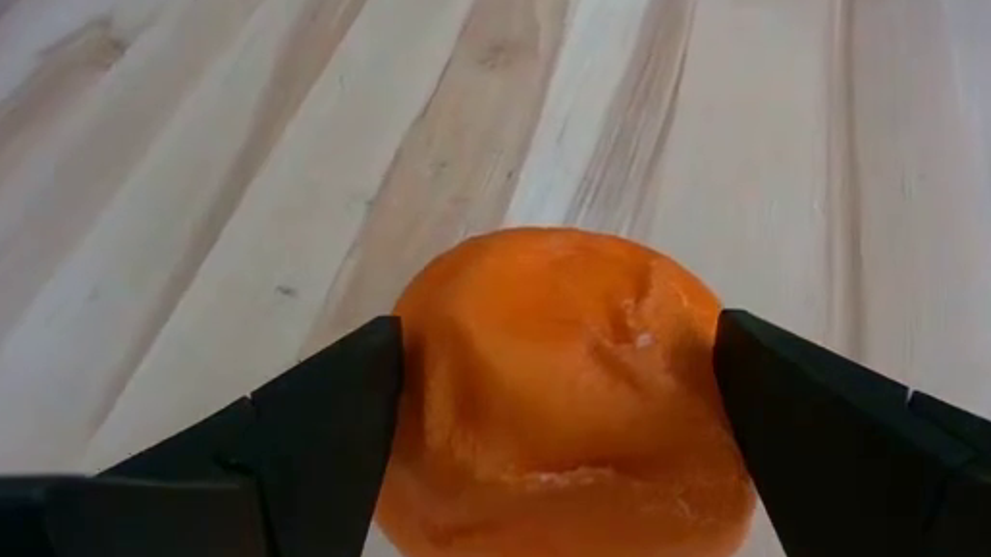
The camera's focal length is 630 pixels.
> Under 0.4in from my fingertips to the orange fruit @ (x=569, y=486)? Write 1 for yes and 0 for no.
0
